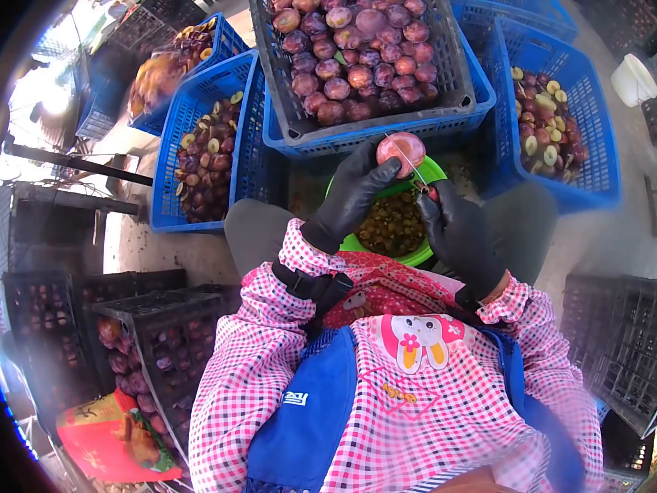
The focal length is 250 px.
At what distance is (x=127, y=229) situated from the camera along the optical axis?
44.23 inches

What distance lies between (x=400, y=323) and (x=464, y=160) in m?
0.622

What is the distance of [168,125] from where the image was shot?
666 mm

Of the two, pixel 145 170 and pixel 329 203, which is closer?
pixel 329 203

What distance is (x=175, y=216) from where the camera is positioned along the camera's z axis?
746 millimetres

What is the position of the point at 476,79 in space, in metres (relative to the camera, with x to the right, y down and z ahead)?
(0.314, -0.382, 0.401)

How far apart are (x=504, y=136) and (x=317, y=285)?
53.5 cm

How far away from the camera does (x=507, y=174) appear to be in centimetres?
43.8

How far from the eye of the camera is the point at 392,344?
27.3cm

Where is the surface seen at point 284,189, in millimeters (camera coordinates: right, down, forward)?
(-146, -187, 810)

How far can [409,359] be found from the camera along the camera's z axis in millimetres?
253

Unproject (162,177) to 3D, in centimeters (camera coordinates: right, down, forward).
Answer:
(-55.8, -22.7, 68.1)

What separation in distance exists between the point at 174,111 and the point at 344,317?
0.863 m

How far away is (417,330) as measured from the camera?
27.7cm

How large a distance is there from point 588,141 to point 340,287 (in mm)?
828

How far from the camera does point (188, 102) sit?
28.00 inches

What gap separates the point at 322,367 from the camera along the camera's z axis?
24.8cm

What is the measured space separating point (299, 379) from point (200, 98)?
0.975 meters

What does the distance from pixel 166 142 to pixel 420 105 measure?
2.558 ft
